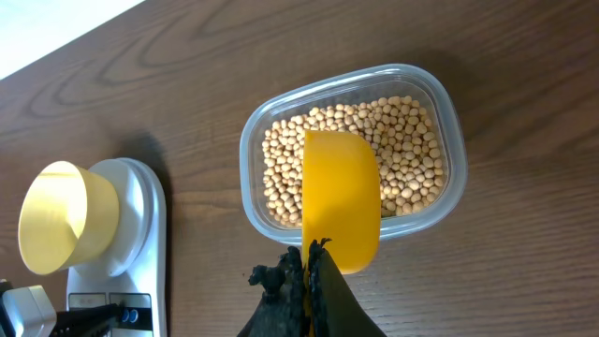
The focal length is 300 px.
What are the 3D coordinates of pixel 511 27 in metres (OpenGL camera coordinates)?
(0.182, 0.118, -0.255)

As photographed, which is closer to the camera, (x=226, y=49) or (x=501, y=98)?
(x=501, y=98)

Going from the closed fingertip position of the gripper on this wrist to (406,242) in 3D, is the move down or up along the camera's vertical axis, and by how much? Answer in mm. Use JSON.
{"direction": "down", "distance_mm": 29}

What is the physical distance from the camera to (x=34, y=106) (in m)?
0.54

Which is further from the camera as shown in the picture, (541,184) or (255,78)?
(255,78)

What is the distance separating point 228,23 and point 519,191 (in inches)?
14.38

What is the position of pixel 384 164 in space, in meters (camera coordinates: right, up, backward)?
(0.065, 0.002, -0.226)

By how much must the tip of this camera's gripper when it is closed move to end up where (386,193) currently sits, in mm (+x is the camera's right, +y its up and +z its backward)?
(64, 16, -122)

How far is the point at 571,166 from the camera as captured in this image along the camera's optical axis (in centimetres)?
21.9

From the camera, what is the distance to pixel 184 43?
41.5cm

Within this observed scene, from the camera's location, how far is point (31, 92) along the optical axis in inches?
21.79

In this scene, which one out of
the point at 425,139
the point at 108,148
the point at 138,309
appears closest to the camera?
the point at 425,139

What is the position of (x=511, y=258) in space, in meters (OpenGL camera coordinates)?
(0.159, -0.068, -0.223)

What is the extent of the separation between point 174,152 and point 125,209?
87 mm

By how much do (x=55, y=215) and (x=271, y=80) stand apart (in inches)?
12.00

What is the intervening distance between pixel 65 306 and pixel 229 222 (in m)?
0.28

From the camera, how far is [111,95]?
1.497 feet

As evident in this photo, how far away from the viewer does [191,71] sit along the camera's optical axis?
0.40 m

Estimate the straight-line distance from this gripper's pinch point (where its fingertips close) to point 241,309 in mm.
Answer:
240

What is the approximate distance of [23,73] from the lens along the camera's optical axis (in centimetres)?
57.6

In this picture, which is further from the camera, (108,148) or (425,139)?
(108,148)

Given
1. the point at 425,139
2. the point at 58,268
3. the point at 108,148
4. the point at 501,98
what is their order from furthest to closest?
the point at 108,148 → the point at 58,268 → the point at 501,98 → the point at 425,139

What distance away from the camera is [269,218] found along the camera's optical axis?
0.24 metres

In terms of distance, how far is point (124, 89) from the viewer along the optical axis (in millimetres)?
447

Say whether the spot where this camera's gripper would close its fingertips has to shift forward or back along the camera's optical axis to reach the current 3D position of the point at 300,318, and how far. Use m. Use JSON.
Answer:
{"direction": "back", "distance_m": 0.032}

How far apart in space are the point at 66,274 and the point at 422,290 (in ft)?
1.50

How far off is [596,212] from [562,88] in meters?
0.10
